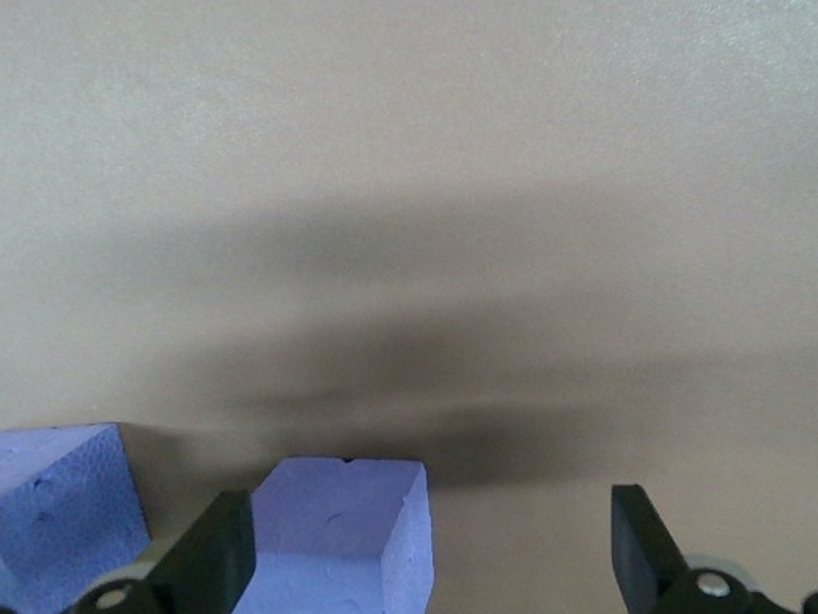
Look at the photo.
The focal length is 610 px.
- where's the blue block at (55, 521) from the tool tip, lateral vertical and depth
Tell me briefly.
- 15 centimetres left, 4 centimetres down and 6 centimetres forward to get there.
